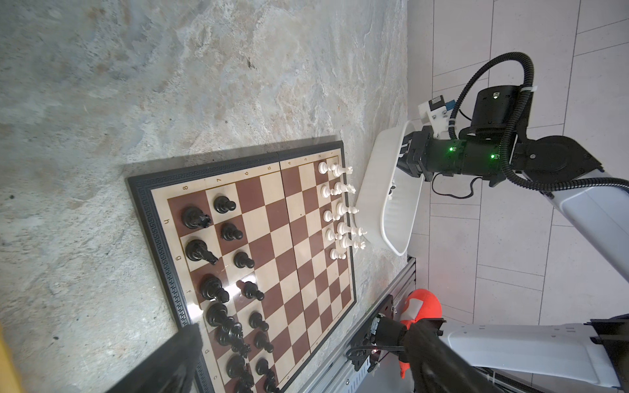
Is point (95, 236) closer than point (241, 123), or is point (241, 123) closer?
point (95, 236)

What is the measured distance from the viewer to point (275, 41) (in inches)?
10.90

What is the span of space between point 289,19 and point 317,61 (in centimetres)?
6.2

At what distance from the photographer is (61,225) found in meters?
0.139

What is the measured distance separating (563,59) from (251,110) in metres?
0.665

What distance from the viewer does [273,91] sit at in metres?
0.277

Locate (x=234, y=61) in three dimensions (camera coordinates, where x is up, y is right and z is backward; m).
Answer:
(0.132, -0.085, -0.236)

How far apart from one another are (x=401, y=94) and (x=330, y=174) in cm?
39.2

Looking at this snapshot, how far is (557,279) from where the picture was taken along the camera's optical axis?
21.91 inches

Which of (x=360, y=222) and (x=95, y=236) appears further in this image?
(x=360, y=222)

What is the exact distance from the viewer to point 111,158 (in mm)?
160

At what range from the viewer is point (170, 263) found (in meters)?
0.176

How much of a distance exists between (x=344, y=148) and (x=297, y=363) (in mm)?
327

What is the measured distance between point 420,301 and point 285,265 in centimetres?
51.8

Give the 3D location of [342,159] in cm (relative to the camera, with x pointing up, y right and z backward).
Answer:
(5.5, 4.5, -36.9)

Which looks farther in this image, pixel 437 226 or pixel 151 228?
pixel 437 226

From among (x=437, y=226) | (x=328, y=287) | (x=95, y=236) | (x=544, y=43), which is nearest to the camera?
(x=95, y=236)

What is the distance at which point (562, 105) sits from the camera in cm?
51.6

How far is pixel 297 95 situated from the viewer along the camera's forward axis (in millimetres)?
309

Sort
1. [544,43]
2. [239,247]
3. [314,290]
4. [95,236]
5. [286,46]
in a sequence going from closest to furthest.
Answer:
[95,236], [239,247], [286,46], [314,290], [544,43]

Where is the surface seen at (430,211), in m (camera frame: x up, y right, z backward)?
(-0.047, 0.363, -0.708)

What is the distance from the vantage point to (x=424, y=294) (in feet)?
2.080

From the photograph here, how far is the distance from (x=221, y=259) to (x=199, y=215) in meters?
0.058
